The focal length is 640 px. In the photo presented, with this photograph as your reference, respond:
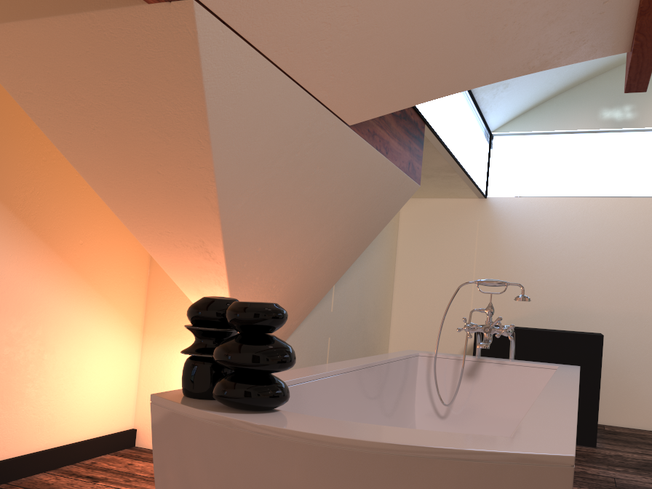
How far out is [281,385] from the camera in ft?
3.90

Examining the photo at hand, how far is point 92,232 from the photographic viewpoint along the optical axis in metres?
3.14

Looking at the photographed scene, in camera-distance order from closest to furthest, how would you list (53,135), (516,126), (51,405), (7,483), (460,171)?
1. (53,135)
2. (7,483)
3. (51,405)
4. (460,171)
5. (516,126)

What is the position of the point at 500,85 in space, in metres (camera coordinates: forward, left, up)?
(5.11, -1.36, 1.23)

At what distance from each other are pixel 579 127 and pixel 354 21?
172 inches

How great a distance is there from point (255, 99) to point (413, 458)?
132 centimetres

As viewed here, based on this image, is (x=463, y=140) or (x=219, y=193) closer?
(x=219, y=193)

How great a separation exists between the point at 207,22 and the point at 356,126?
109 centimetres

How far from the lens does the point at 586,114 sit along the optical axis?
5.73 metres

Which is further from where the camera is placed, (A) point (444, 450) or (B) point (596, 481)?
(B) point (596, 481)

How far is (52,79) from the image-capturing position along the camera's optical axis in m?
1.92

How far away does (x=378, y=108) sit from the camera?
2.52m

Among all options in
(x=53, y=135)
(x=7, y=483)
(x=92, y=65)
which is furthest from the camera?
(x=7, y=483)

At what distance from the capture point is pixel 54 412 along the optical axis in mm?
2953

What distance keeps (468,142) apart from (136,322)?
303 centimetres

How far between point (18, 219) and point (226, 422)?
2.02 meters

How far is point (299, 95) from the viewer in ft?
7.07

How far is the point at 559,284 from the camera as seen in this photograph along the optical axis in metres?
5.59

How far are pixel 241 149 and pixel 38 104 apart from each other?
641mm

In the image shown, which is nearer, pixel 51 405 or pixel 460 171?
pixel 51 405

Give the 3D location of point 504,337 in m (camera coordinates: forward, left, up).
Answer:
(4.64, -1.29, -0.67)

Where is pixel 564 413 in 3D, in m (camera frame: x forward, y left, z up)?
(1.42, -0.53, -0.38)

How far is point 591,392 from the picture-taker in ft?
14.4
